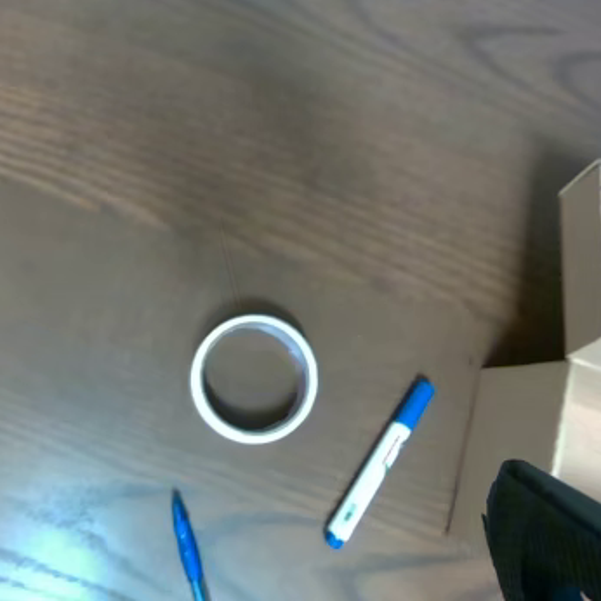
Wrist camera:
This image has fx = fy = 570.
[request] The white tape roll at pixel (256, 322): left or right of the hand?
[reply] right
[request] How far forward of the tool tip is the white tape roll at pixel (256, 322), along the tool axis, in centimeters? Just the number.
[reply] 29.7
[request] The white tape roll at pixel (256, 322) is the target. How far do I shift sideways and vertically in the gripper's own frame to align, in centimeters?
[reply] right: 2.5; down: 13.5
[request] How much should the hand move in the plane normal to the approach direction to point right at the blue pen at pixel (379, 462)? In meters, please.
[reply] right: 0.115; down: 0.225
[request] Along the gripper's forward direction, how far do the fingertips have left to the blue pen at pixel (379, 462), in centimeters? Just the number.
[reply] 24.6
